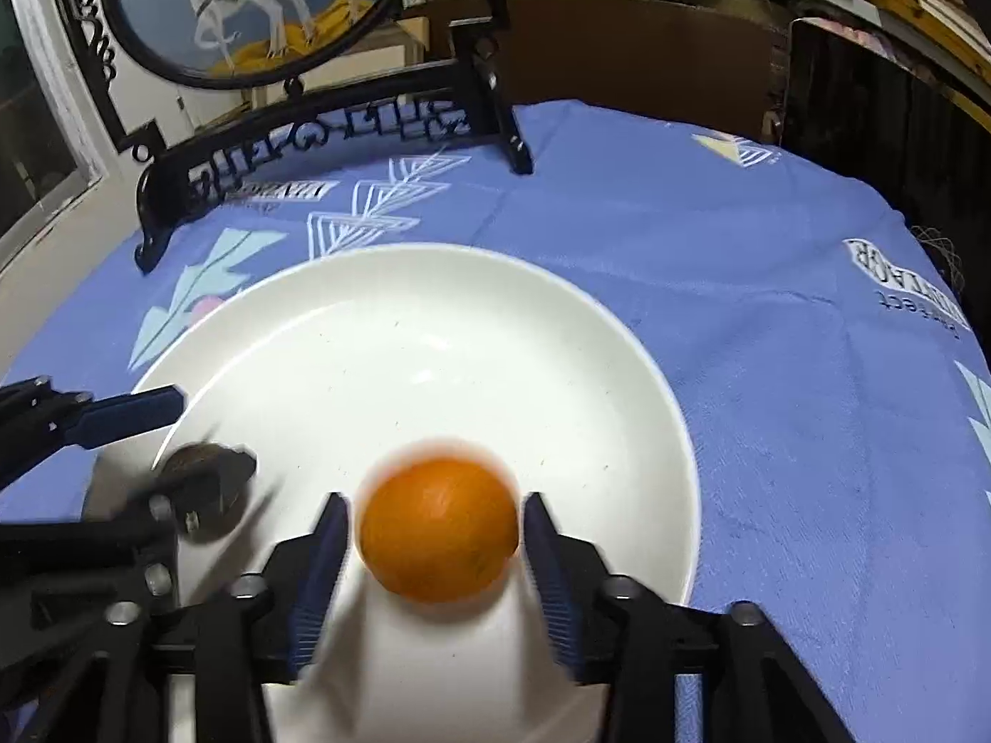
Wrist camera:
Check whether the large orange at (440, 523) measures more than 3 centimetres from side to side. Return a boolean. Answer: true
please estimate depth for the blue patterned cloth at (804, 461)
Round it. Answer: about 14 centimetres
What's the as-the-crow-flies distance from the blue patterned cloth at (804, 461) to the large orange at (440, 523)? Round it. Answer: about 17 centimetres
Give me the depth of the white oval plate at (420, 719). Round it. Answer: about 11 centimetres
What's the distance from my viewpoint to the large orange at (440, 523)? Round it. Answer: about 11 centimetres
